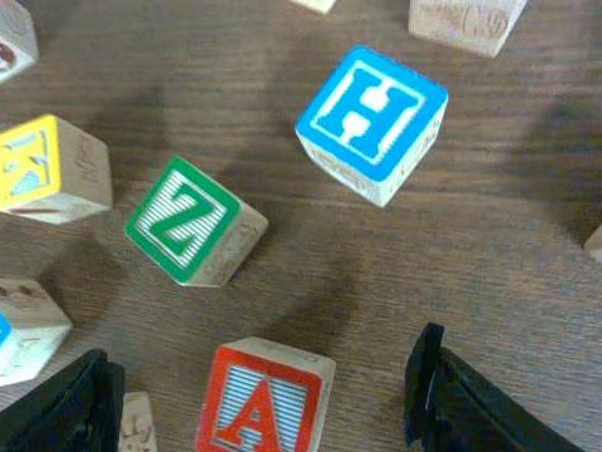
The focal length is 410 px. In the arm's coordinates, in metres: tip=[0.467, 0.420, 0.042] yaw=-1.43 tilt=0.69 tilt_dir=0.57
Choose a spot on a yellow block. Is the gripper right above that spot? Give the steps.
Yellow block: at (26, 175)
Going straight down, the gripper lands at: (288, 352)
Error right in the image ≈ -0.089 m
Error up in the image ≈ 0.062 m
Image right, in the arm's axes = (cos(yaw), sin(yaw)) = (cos(-1.43), sin(-1.43)) = (0.140, -0.990)
Image up, in the arm's axes = (-sin(yaw), cos(yaw)) = (0.990, 0.140)
Move = error right × image right + error up × image up = -0.089 × (0.140, -0.990) + 0.062 × (0.990, 0.140) = (0.049, 0.097) m
Goal = tip + move = (0.467, 0.420) + (0.049, 0.097) = (0.516, 0.517) m
Distance to move = √(0.049² + 0.097²) = 0.109 m
Lined up (within 0.02 m)? 0.109 ≥ 0.02, so no
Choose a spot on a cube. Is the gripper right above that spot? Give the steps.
Cube: at (52, 177)
Going straight down, the gripper lands at: (288, 352)
Error right in the image ≈ -0.077 m
Error up in the image ≈ 0.059 m
Image right, in the arm's axes = (cos(yaw), sin(yaw)) = (cos(-1.43), sin(-1.43)) = (0.140, -0.990)
Image up, in the arm's axes = (-sin(yaw), cos(yaw)) = (0.990, 0.140)
Move = error right × image right + error up × image up = -0.077 × (0.140, -0.990) + 0.059 × (0.990, 0.140) = (0.048, 0.084) m
Goal = tip + move = (0.467, 0.420) + (0.048, 0.084) = (0.515, 0.504) m
Distance to move = √(0.048² + 0.084²) = 0.097 m
Lined up (within 0.02 m)? 0.097 ≥ 0.02, so no
